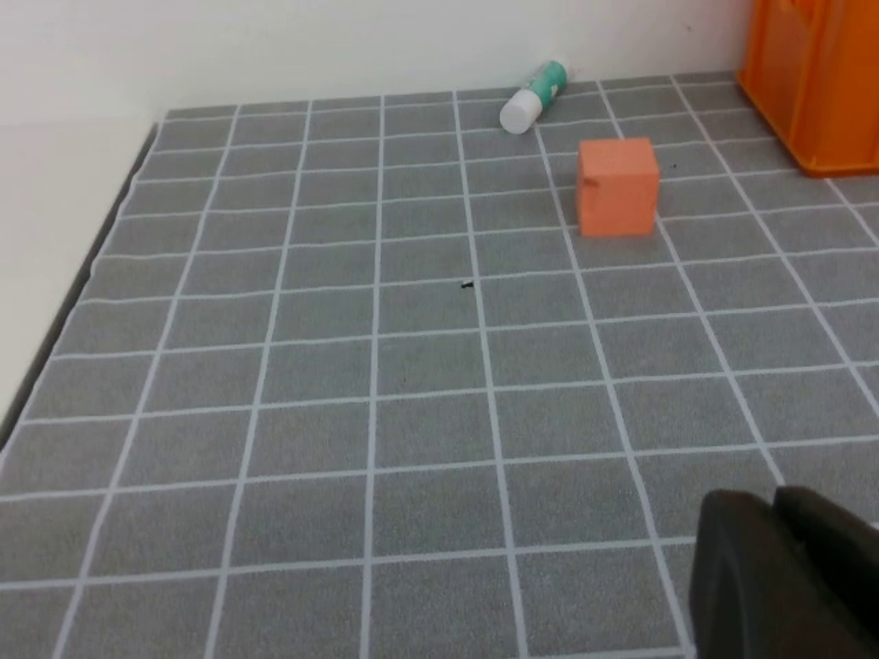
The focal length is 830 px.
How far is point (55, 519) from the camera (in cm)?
31.2
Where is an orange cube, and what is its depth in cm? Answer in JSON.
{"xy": [618, 170], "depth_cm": 41.3}
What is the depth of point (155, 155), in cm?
54.8
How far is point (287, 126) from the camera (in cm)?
56.7
